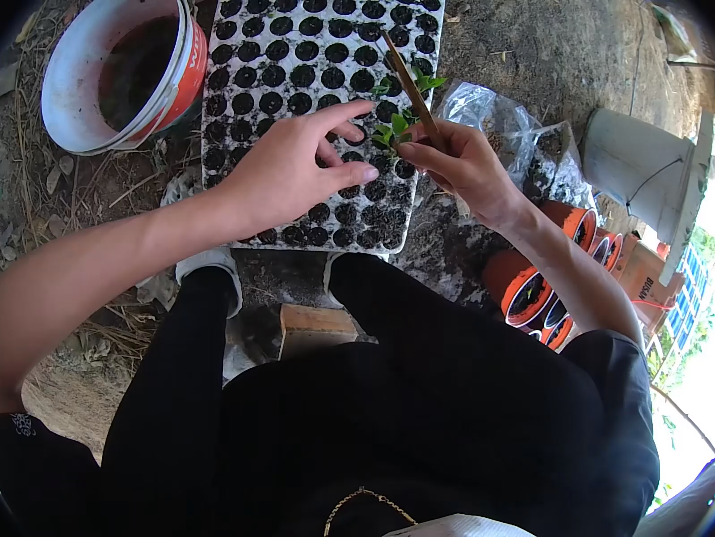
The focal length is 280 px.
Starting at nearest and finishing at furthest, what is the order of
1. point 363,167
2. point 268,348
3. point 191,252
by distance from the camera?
1. point 191,252
2. point 363,167
3. point 268,348

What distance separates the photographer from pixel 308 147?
0.19m

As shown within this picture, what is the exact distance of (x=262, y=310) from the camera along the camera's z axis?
56.7cm

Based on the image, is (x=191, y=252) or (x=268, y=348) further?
(x=268, y=348)

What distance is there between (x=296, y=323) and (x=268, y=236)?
0.754 ft

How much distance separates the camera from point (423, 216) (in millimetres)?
543

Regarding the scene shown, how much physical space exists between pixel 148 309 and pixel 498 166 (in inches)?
25.10

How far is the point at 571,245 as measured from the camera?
231mm

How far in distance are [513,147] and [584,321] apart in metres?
0.38

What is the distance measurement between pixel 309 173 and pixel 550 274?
273 millimetres

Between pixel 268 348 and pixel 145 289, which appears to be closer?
pixel 145 289

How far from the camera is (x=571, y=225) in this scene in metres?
0.50

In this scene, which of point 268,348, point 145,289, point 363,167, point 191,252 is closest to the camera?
point 191,252

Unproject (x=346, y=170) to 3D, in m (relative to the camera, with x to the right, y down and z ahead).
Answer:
(-0.009, -0.083, 0.224)

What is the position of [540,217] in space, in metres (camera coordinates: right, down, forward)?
(0.185, -0.053, 0.231)

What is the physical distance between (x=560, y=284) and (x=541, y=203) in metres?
0.47

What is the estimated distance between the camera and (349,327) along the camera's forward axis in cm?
57.7

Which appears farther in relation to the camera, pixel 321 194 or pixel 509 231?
pixel 509 231

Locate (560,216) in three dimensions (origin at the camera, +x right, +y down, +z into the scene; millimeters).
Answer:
(588, -154, 631)

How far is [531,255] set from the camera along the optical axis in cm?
25.9

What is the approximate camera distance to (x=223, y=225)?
0.546 ft

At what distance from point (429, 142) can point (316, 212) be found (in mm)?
169

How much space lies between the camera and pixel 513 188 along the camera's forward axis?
0.747ft
